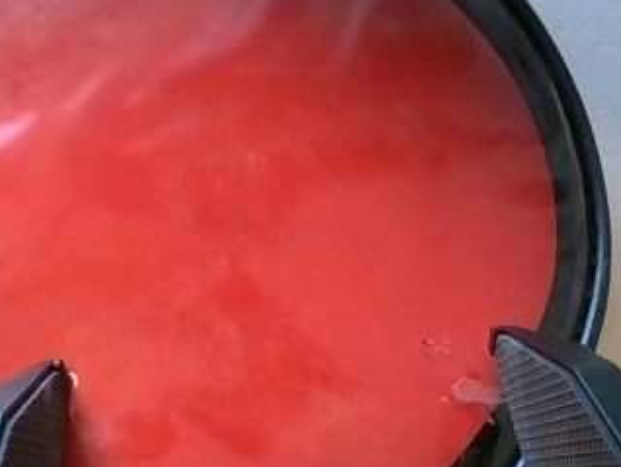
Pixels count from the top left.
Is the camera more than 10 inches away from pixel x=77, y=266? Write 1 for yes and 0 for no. 0
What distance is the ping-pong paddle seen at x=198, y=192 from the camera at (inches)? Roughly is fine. 6 inches
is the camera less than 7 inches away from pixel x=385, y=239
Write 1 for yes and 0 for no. 1
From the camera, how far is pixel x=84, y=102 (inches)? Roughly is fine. 6 inches
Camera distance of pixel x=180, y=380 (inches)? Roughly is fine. 5 inches
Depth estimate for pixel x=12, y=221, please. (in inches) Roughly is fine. 5 inches
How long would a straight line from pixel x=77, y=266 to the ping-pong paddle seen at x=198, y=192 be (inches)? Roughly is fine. 1 inch
